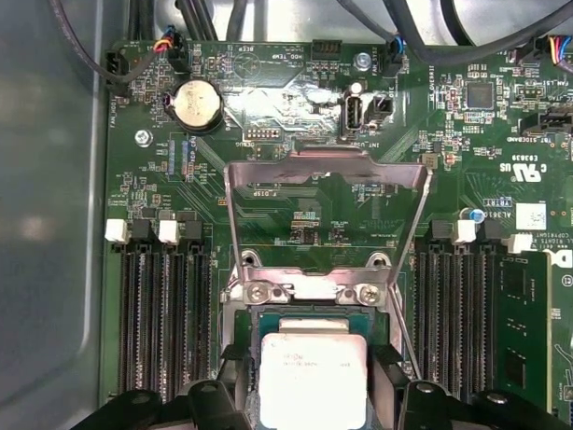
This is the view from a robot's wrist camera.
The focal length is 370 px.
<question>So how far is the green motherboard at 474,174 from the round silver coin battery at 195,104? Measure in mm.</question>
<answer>125 mm</answer>
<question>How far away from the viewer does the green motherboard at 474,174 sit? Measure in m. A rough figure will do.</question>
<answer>0.16 m</answer>
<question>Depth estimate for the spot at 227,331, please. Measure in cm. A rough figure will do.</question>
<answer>16 cm</answer>
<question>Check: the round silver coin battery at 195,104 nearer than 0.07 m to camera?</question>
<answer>no</answer>
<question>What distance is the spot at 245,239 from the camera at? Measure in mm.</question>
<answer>161 mm</answer>
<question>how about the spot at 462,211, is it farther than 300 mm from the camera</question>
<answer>no</answer>
